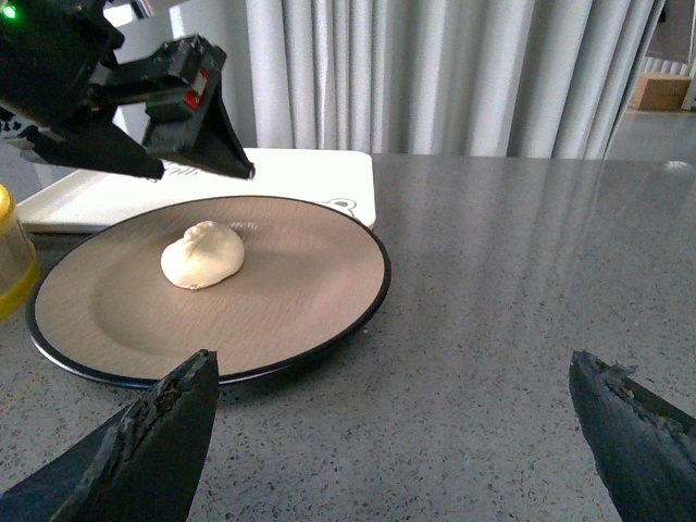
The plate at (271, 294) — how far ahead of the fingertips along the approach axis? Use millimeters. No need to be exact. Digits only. 175
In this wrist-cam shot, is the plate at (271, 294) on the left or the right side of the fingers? left
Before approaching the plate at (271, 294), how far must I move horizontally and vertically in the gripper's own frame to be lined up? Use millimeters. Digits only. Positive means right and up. (-62, -98)
